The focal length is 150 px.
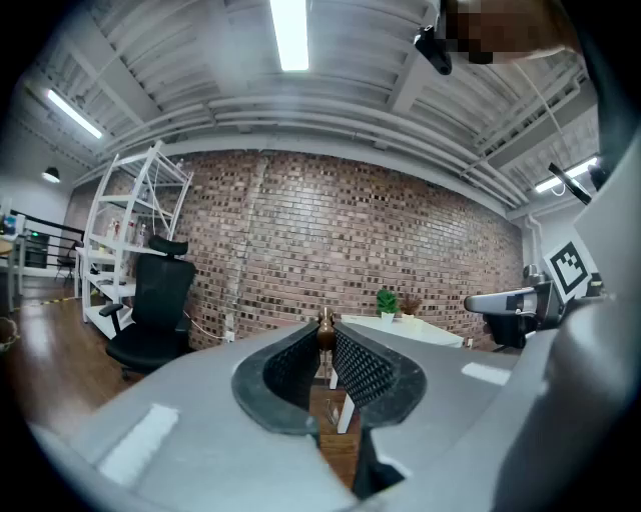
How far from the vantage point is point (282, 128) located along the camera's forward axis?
1425 mm

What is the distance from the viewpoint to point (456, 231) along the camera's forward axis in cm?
160.4

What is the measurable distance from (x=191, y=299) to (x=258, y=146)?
5.655 feet

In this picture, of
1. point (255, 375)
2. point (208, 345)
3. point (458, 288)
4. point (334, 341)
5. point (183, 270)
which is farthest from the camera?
point (458, 288)

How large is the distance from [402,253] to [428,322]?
34.44 inches

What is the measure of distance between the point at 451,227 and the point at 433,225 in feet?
1.132

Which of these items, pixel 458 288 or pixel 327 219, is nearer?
pixel 327 219

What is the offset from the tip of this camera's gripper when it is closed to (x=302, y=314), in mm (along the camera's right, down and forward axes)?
(-190, 494, 1175)

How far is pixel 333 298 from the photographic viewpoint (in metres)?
1.332

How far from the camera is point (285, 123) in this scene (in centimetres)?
119.6

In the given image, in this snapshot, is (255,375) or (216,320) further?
(216,320)

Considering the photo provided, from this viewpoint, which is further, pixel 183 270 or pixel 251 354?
pixel 183 270

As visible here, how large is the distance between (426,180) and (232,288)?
2500mm

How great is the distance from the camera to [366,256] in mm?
1406

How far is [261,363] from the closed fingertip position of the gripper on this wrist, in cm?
6.7

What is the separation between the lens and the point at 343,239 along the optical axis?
4.571 ft

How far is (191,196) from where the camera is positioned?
48.83 inches

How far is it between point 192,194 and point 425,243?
258.1 centimetres

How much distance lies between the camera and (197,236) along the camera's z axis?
1.222 m

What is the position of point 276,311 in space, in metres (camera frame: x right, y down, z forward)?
(-0.412, 0.517, 1.259)

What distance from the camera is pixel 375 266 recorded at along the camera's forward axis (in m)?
1.409

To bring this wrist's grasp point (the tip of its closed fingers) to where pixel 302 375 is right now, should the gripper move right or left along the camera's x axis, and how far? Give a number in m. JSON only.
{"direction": "left", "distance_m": 0.020}

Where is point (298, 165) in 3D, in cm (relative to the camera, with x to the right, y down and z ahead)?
(-25.0, -90.1, 141.1)

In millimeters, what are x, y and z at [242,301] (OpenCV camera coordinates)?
(-721, 433, 1228)

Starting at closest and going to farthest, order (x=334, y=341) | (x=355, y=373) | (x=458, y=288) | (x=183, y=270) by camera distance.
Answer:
(x=355, y=373) → (x=334, y=341) → (x=183, y=270) → (x=458, y=288)

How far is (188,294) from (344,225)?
165.8 centimetres

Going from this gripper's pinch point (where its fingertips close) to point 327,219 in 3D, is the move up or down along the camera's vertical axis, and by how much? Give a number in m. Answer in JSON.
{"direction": "up", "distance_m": 0.371}
